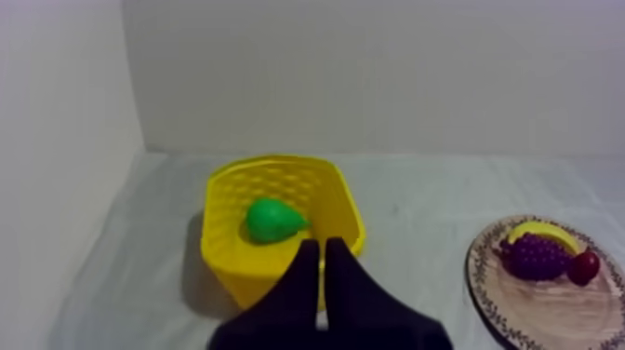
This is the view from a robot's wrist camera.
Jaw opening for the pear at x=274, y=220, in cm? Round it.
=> Just about 8 cm.
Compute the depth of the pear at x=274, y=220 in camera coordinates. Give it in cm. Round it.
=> The camera is 53 cm from the pear at x=274, y=220.
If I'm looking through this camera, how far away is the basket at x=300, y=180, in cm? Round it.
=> Looks like 57 cm.
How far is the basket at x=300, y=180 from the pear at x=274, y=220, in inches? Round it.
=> Estimated: 3 in.
